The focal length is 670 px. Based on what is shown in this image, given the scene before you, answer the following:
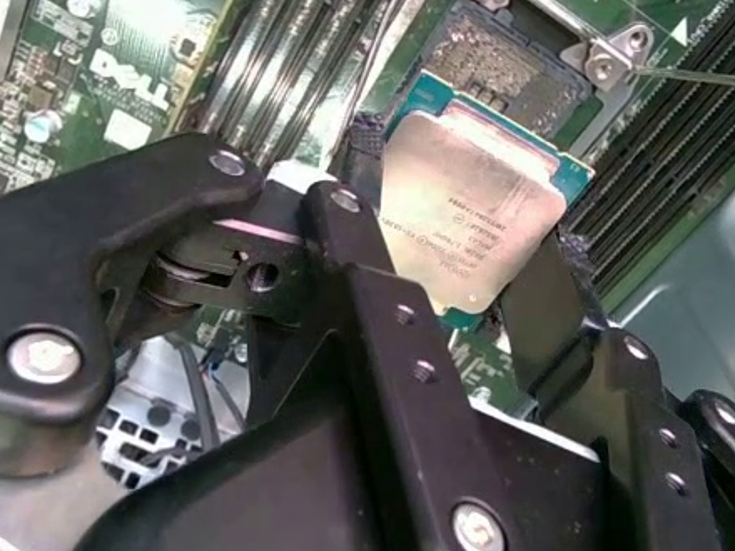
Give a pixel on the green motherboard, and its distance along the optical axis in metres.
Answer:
(99, 30), 0.208 metres

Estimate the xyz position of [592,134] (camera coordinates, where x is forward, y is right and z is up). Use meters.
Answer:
(0.211, 0.073, 0.046)

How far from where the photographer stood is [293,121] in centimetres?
21.7

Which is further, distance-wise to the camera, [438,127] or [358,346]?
[438,127]

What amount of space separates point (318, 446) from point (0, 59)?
0.20m

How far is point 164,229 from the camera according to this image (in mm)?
90

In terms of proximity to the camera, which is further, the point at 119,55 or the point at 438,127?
the point at 119,55

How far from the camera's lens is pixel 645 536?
0.238ft

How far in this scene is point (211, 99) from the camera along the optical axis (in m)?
0.21

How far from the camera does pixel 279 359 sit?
0.333 ft

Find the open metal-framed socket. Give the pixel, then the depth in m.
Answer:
(518,60), 0.200 m

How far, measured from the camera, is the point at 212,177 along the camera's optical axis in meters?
0.10

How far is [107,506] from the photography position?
0.211ft

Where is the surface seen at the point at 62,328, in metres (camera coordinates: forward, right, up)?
(0.066, -0.029, -0.005)

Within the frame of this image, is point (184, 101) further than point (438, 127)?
Yes

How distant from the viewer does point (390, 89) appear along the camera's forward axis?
0.685 ft

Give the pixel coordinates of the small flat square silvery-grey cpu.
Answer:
(471, 194)

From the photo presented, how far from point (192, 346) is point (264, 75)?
115 mm

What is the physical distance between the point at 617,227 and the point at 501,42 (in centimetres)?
7.7

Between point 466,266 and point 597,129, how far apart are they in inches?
3.53
